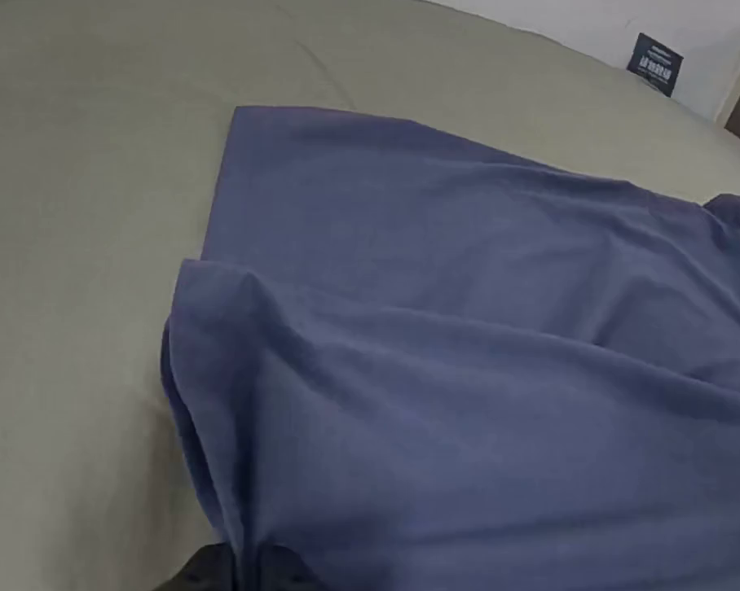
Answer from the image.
> Estimate the distance from the camera to the spot at 130,455. [cm]
Somewhere near 14.4 centimeters.
> is the spot at 358,339 further away than 10 centimeters from cam
Yes
> How far into the scene is the spot at 381,306, counting from the camera, in cm?
It's 21.4 centimeters away.
> Depth estimate for the spot at 475,197, please. [cm]
Depth: 29.8 centimeters.
> distance the spot at 581,109 and the spot at 475,197
[cm]
About 39.0 centimeters.
> With the spot at 435,256 as zero, what's the depth of the spot at 542,136, in cm?
18.1 centimeters more distance.
> From where this photo was taken, how far away is the spot at 581,109, in cm?
It's 56.1 centimeters away.
